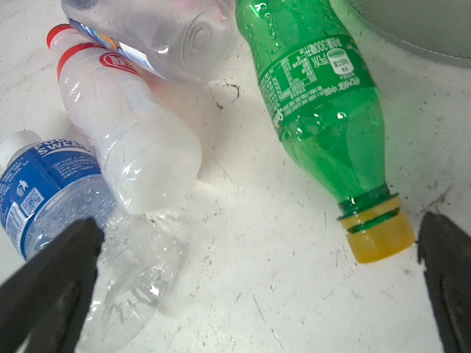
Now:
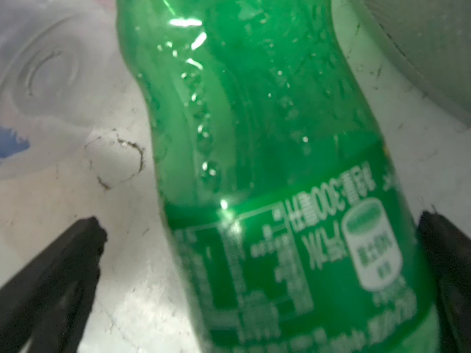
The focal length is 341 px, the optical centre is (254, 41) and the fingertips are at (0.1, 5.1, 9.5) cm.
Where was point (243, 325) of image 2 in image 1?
[292, 92]
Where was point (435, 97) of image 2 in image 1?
[391, 40]
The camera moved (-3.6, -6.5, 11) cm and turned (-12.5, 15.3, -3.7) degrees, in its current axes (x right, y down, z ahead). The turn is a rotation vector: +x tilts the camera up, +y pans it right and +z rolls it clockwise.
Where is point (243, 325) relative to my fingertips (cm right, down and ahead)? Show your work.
Match in image 1: (292, 92)
Lens distortion: small
With the camera's turn undone = (292, 92) rotated by (12.5, -15.3, 3.7) degrees = (199, 16)
Parallax in y = 16 - 325 = -309 px
Pixels from centre = 16 - 41 = -25 px
Depth = (focal length * move down - pixels from centre * move ahead) / parallax = (341 * (-6.5) - (-25) * 11) / (-309) = (-2216.5 - (-275)) / (-309) = -1941.5 / (-309) = 6.3 cm
Right of the camera ≈ -0.2 cm
Down from the camera ≈ 4.9 cm
From the fingertips = (right, down, depth) - fingertips = (-0.2, 4.9, 6.3) - (0.1, 5.1, 9.5) = (-0.3, -0.2, -3.2) cm
Between the fingers? maybe
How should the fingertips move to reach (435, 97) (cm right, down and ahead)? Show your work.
Match in image 1: (391, 40)
Lens distortion: small
With the camera's turn undone = (391, 40) rotated by (12.5, -15.3, 3.7) degrees = (297, -28)
Parallax in x = 297 - 435 = -138 px
Pixels from centre = 297 - 254 = 43 px
Depth = (focal length * move right - pixels from centre * move ahead) / parallax = (341 * (-3.6) - 43 * 11) / (-138) = (-1227.6 - 473) / (-138) = -1700.6 / (-138) = 12.3 cm
Right of the camera = (x - centre x) * depth / focal length = (435 - 254) * 12.3 / 341 = 6.5 cm
Down from the camera = (y - centre y) * depth / focal length = (97 - 41) * 12.3 / 341 = 2.0 cm
From the fingertips = (right, down, depth) - fingertips = (6.5, 2.0, 12.3) - (0.1, 5.1, 9.5) = (6.4, -3.1, 2.8) cm
Between the fingers? no
